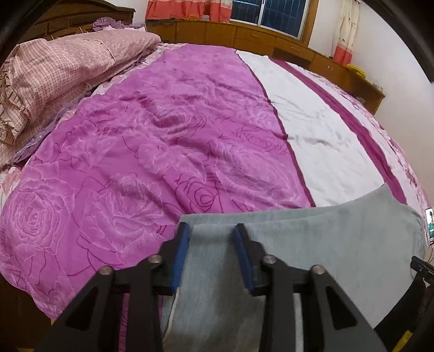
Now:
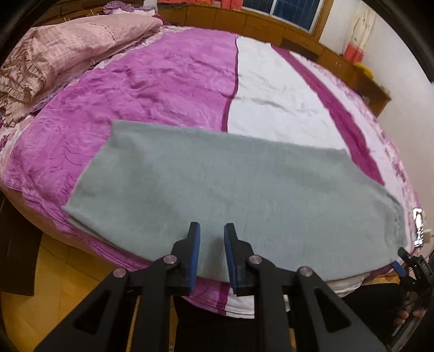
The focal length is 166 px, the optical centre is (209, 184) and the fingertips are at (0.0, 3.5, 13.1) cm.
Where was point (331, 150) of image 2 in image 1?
[379, 191]
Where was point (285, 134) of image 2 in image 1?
[348, 184]
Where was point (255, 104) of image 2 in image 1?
[309, 145]
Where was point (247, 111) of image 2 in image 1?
[309, 157]
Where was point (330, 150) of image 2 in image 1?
[379, 191]
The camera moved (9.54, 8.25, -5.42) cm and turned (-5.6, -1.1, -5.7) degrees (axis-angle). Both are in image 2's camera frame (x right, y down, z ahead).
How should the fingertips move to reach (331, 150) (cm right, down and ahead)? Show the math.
In image 1: (379, 191)
Lens distortion: too large to triangulate
Estimated depth ≈ 22.5 cm
Right of the camera ≈ 20.9 cm
Down from the camera ≈ -5.8 cm
From the fingertips = (right, down, depth) - fingertips = (20.9, -5.8, 22.5) - (0.0, 3.5, 13.1) = (20.9, -9.3, 9.4) cm
Between the fingers? no
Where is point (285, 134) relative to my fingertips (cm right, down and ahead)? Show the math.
In image 1: (348, 184)
Lens distortion: too large to triangulate
Estimated depth ≈ 24.6 cm
Right of the camera ≈ 12.6 cm
Down from the camera ≈ -8.3 cm
From the fingertips = (right, down, depth) - fingertips = (12.6, -8.3, 24.6) - (0.0, 3.5, 13.1) = (12.6, -11.8, 11.5) cm
Between the fingers? no
